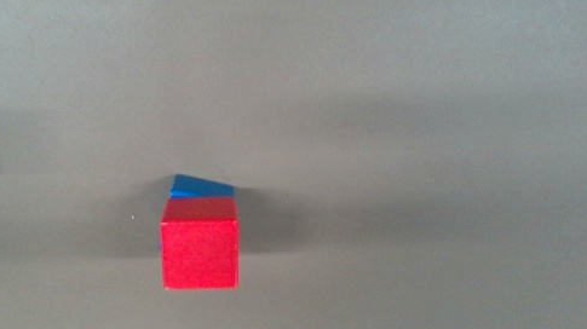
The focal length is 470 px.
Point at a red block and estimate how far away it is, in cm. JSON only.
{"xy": [199, 242], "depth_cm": 30.1}
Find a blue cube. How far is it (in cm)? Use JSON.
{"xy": [199, 184], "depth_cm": 37.3}
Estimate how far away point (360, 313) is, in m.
0.42
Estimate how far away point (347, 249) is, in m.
0.40
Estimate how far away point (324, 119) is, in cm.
37.2
